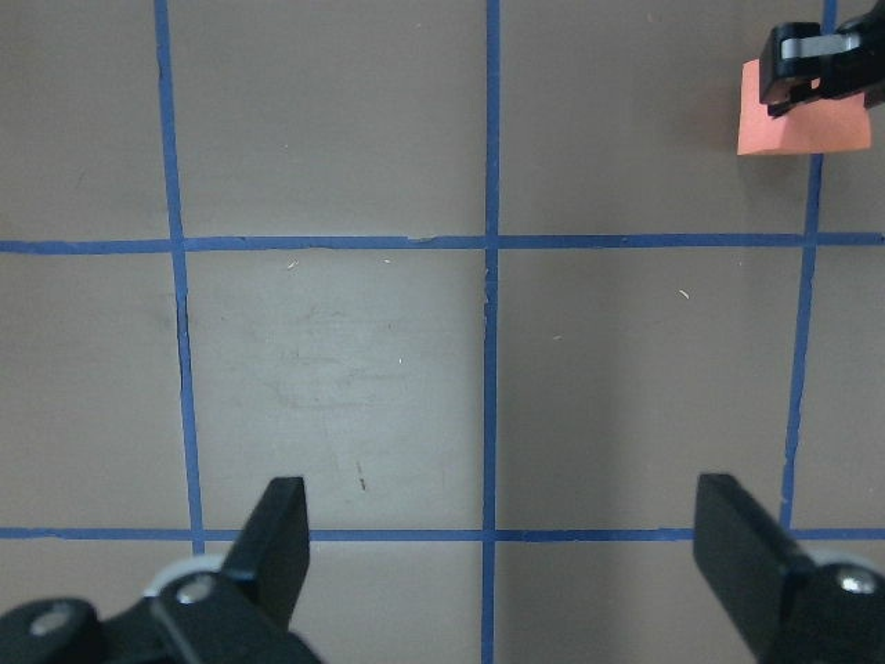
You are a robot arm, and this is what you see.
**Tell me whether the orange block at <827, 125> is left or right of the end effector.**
right

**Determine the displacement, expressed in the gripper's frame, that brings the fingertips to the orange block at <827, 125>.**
8.7in to the right / 4.5in up / 11.4in forward.

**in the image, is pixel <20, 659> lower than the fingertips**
Yes.

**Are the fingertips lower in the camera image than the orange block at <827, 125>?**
Yes.

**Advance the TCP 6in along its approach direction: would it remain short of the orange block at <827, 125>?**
Yes.

